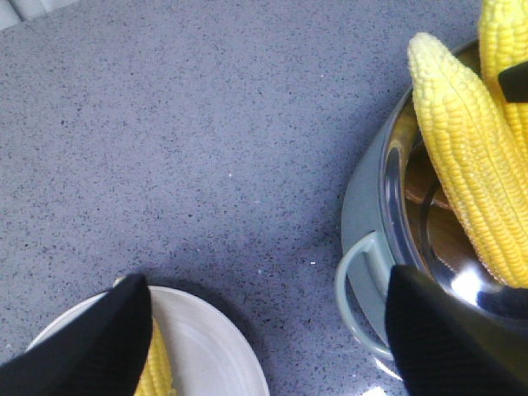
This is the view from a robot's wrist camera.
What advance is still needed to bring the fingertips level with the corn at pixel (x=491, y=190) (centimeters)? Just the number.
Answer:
13.6
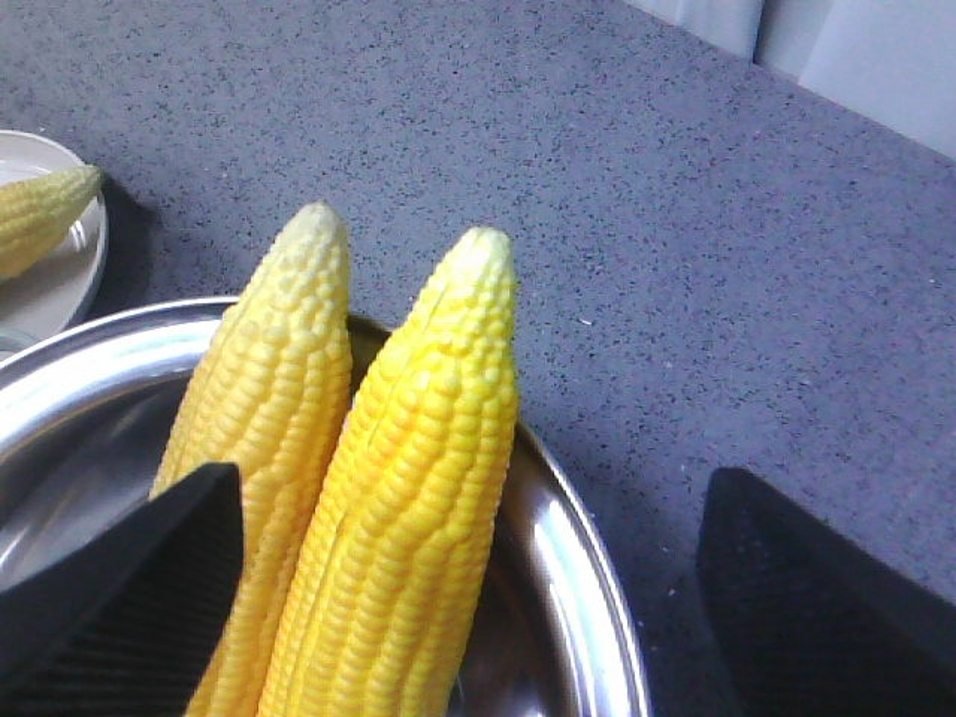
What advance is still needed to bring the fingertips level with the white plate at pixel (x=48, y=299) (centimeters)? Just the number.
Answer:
28.1
